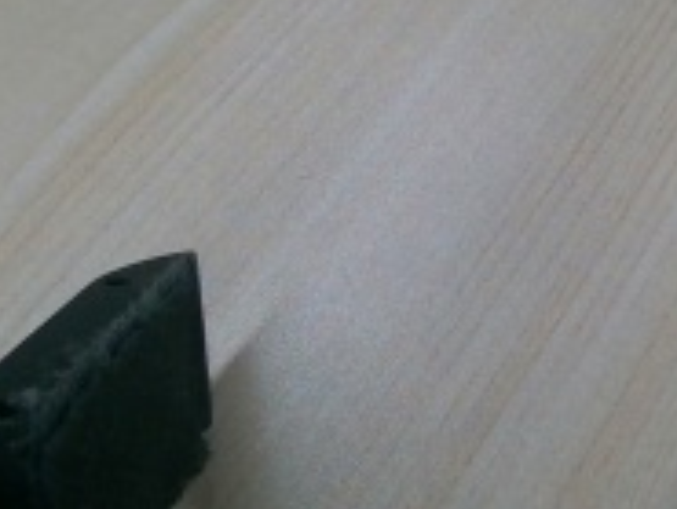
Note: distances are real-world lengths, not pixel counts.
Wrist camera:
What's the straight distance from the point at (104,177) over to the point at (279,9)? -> 42 mm
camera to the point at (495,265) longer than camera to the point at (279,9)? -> no
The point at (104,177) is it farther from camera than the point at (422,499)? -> yes
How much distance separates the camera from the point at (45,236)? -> 122 mm
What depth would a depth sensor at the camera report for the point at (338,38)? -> 134 mm
